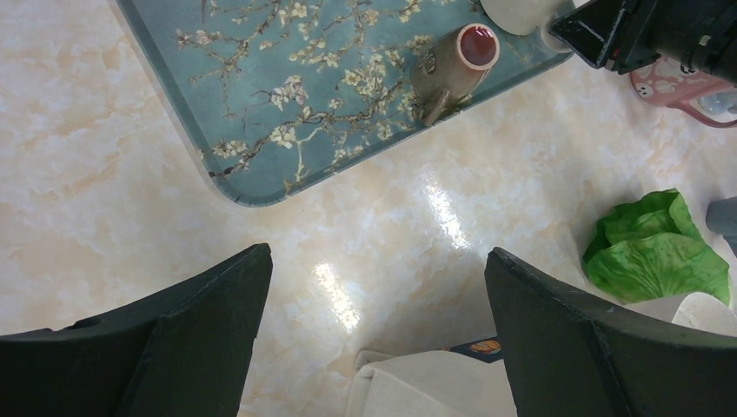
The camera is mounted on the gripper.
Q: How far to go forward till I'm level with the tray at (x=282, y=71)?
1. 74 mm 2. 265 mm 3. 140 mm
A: 2. 265 mm
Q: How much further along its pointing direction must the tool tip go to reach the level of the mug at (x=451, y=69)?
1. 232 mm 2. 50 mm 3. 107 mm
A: 1. 232 mm
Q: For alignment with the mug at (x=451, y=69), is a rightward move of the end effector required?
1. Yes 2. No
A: 1. Yes
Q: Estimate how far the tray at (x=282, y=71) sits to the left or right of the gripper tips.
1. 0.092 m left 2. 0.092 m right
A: 1. 0.092 m left
